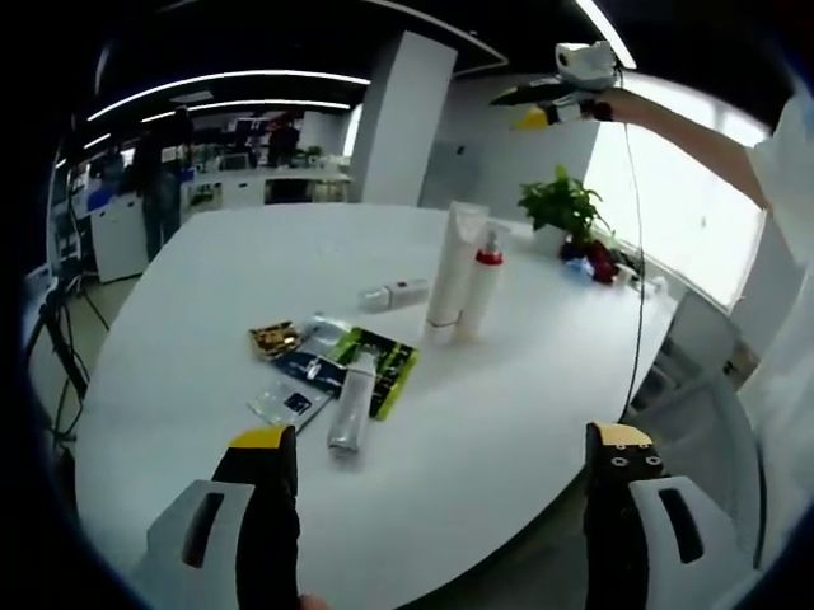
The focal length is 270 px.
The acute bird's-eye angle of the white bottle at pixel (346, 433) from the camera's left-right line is 87°.
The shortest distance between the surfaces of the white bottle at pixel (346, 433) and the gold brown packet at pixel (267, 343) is 8.3 cm.
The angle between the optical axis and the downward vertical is 60°.
